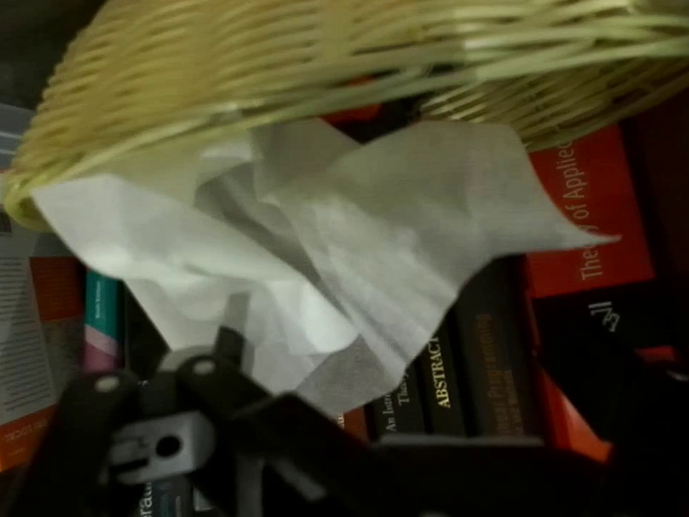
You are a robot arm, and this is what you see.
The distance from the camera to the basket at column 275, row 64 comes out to 11.1 cm.
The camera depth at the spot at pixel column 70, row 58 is 15.3 cm.
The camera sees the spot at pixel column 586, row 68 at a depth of 18.8 cm.
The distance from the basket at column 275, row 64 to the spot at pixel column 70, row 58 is 8.2 cm.
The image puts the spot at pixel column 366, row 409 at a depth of 30.2 cm.
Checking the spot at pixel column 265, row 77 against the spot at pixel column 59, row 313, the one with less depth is the spot at pixel column 265, row 77.
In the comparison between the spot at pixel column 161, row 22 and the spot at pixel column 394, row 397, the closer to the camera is the spot at pixel column 161, row 22.
